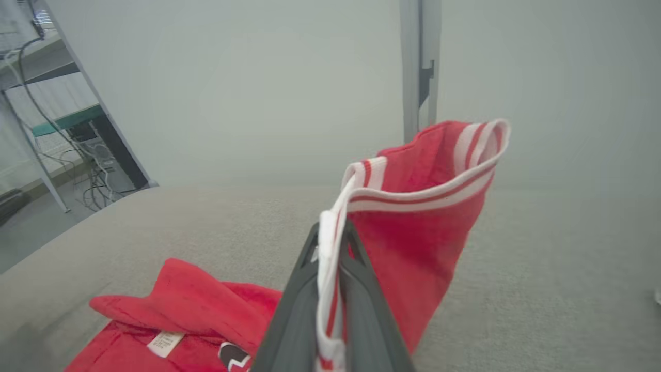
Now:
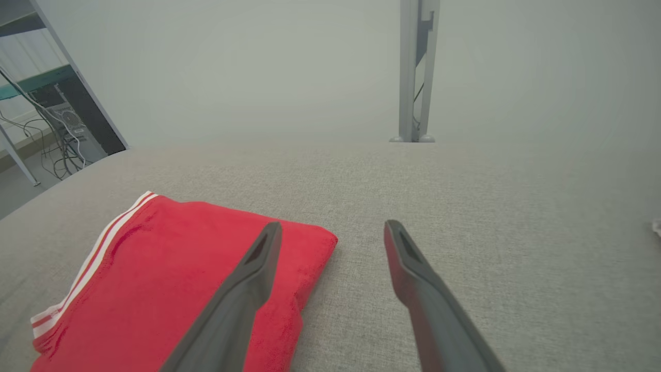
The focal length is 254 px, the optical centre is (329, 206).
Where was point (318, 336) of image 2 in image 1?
out of view
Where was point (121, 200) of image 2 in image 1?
[134, 245]
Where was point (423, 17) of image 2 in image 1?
[424, 66]
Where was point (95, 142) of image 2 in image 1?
[123, 173]
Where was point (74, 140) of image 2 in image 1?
[103, 172]
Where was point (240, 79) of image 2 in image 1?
[253, 122]
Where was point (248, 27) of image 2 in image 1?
[260, 76]
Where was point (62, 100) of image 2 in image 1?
[95, 135]
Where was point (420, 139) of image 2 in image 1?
hidden
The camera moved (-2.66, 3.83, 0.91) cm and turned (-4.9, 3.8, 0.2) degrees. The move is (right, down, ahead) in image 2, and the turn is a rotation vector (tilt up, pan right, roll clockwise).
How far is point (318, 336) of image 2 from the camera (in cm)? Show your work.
Same point in image 1: out of view, so can't triangulate
Estimated depth: about 17.6 cm
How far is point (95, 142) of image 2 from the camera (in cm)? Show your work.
Same point in image 1: (123, 173)
Lens distortion: small
Without the rotation = (123, 173) rotated by (4.9, -3.8, -0.2) degrees = (90, 149)
Disparity in y = 149 - 142 = 7 px, too small to triangulate
Estimated depth: about 128.2 cm
